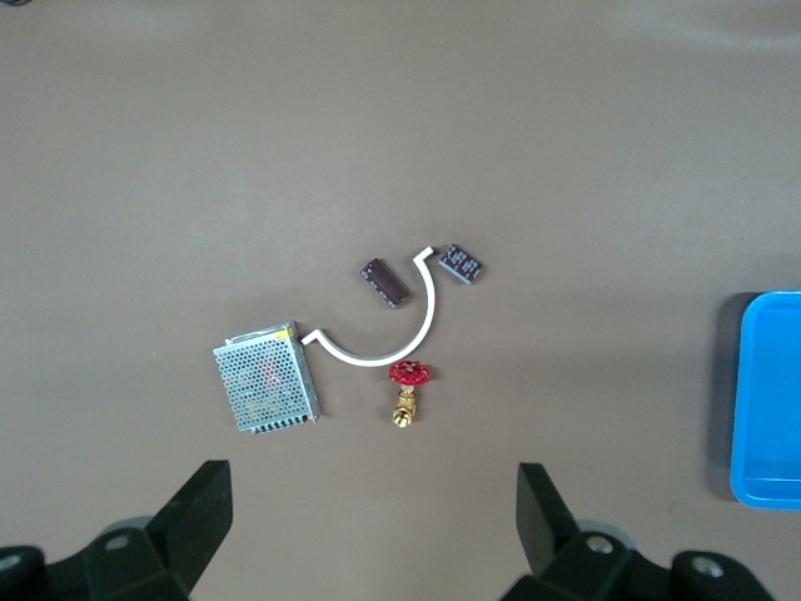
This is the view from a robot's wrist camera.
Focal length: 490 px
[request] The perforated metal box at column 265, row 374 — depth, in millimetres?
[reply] 597 mm, roughly.
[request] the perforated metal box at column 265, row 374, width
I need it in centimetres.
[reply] Around 10.4 cm, I'd say.
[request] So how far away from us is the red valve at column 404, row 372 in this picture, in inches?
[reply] Approximately 23.2 in.
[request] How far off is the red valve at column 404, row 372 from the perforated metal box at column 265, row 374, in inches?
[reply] My estimate is 6.7 in.
